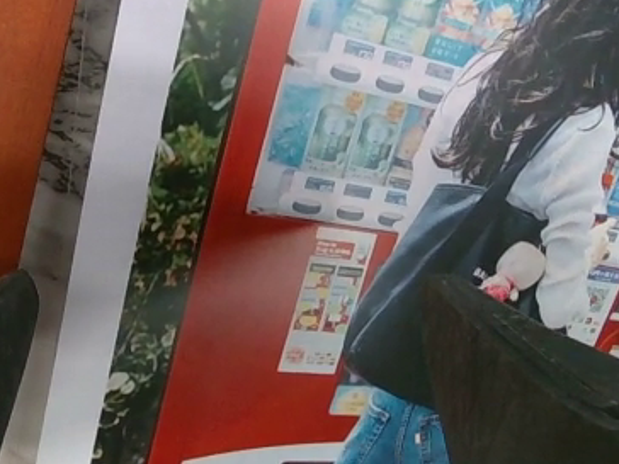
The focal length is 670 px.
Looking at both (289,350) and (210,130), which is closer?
(210,130)

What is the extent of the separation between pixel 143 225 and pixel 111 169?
0.016m

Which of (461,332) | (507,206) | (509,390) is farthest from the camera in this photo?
(507,206)

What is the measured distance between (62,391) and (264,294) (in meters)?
0.056

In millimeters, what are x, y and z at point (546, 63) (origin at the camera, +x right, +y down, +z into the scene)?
(64, -45, 183)

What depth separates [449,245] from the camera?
19.1 centimetres

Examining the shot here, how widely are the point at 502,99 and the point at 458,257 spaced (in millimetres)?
45

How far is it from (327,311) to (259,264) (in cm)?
2.6

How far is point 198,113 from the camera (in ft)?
0.495

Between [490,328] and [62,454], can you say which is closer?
[490,328]

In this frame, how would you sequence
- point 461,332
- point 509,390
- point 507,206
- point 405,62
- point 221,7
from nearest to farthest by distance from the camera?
1. point 509,390
2. point 461,332
3. point 221,7
4. point 405,62
5. point 507,206

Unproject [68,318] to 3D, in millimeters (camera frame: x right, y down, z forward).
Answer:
(-58, 21, 157)

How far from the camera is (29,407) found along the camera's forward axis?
0.567 ft

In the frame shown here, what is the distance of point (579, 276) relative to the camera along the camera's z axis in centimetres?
21.3

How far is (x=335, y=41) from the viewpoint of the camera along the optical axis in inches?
6.23

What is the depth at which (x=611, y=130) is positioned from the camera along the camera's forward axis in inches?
7.75

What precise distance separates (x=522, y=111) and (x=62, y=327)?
134mm

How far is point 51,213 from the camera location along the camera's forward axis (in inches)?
6.32

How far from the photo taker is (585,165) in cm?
19.9

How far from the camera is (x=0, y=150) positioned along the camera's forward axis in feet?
0.447

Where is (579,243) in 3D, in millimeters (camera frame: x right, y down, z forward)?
(82, 4, 209)

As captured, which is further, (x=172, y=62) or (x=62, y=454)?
(x=62, y=454)

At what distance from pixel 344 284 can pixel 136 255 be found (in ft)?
0.188
